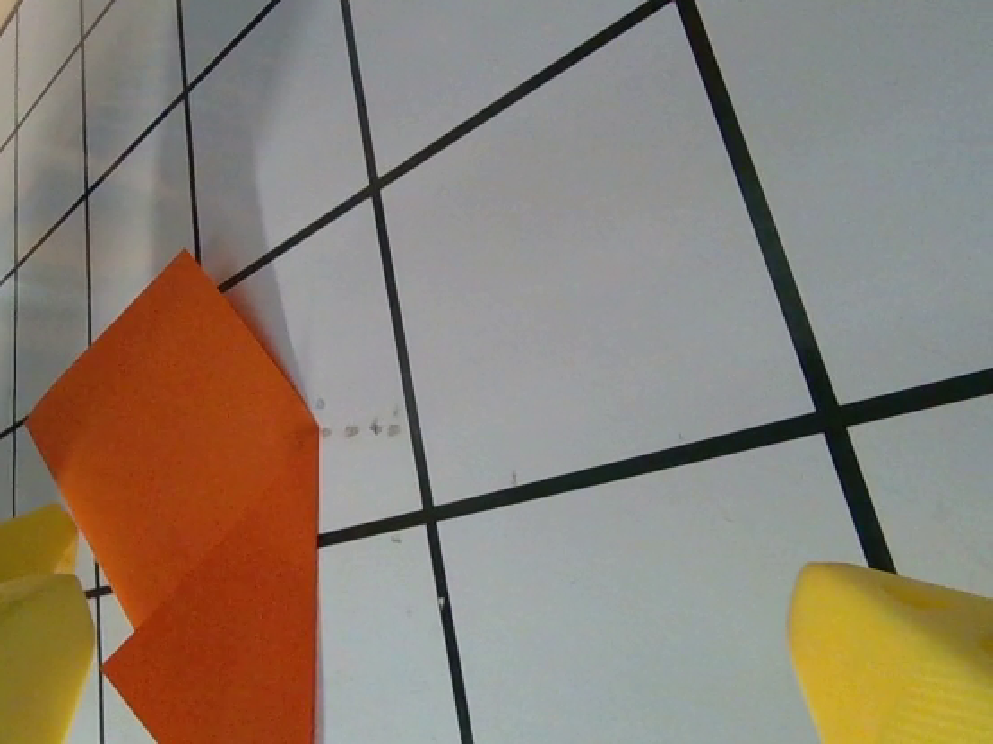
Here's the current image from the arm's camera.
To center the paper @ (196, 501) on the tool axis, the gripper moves 0.08 metres to the left and 0.08 metres down.
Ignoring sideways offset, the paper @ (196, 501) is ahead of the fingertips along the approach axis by 0.12 metres.
